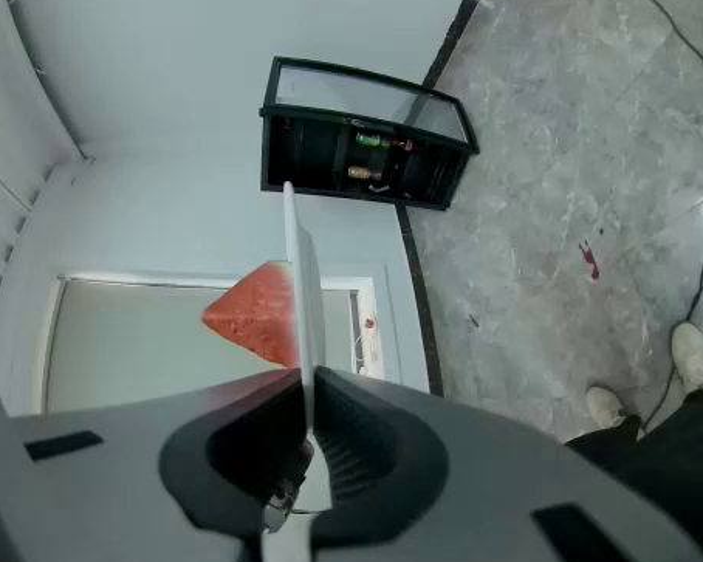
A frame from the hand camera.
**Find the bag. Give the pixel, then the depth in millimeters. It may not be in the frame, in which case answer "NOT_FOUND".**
NOT_FOUND

**How distant is the point at (223, 359) from the point at (121, 208)?**
1323 millimeters

